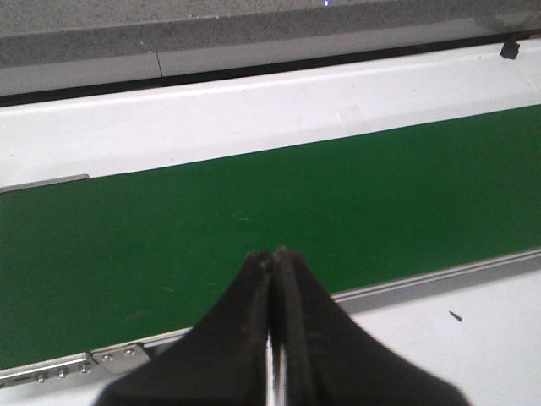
Question: i need the depth for the spot at pixel (373,290)
Measure in m. No need to be exact.
Answer: The range from the camera to the spot at pixel (373,290) is 0.33 m.

Question: i need the depth for the spot at pixel (512,96)
Measure in m. No need to be exact.
Answer: The range from the camera to the spot at pixel (512,96) is 0.55 m.

Question: i need the depth for the spot at pixel (177,93)
Measure in m. No need to be exact.
Answer: The range from the camera to the spot at pixel (177,93) is 0.52 m.

Question: i need the depth for the spot at pixel (458,60)
Measure in m. No need to be exact.
Answer: The range from the camera to the spot at pixel (458,60) is 0.58 m.

Question: i need the depth for the spot at pixel (400,204)
Measure in m. No need to be exact.
Answer: The range from the camera to the spot at pixel (400,204) is 0.37 m.

Question: i need the depth for the spot at pixel (80,19)
Measure in m. No need to be exact.
Answer: The range from the camera to the spot at pixel (80,19) is 0.44 m.

Question: Is the separation between the spot at pixel (237,324) and the camera under 0.04 m? True or false?
Answer: False.

Question: Not the pixel distance, the real one: how far is the spot at pixel (80,19) from the spot at pixel (177,93)? Measure in m. No need to be exact.
Answer: From the spot at pixel (80,19) to the spot at pixel (177,93) it is 0.13 m.

